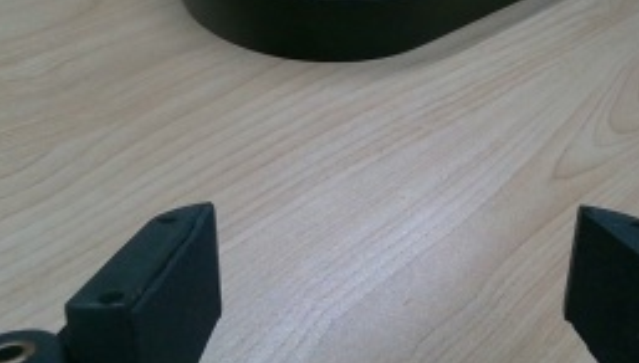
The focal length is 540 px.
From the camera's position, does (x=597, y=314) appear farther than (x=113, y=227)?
No

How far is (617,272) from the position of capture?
0.082m

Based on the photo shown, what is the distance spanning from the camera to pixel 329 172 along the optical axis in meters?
0.201

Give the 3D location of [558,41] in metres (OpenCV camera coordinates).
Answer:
(0.123, -0.072, 0.275)

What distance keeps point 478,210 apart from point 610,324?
0.353 ft

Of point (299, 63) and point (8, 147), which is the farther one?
point (299, 63)

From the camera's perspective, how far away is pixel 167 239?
0.084 m

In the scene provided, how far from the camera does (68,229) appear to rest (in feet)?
0.584

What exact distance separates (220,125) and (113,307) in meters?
0.157

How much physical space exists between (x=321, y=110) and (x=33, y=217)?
11.4 cm

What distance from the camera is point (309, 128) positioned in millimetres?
219

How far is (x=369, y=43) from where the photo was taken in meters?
0.249

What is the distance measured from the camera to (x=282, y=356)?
0.149 m

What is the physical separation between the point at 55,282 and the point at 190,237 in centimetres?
9.8

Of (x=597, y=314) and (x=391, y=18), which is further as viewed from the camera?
(x=391, y=18)

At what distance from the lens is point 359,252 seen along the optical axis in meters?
0.176

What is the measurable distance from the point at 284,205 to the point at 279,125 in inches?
1.70

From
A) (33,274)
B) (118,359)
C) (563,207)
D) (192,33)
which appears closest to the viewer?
(118,359)

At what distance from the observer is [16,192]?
0.188 meters

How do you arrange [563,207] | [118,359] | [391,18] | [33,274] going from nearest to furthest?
[118,359] → [33,274] → [563,207] → [391,18]

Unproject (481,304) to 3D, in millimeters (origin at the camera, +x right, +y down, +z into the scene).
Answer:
(50, 38, 163)

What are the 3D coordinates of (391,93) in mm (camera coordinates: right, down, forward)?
(32, -38, 238)
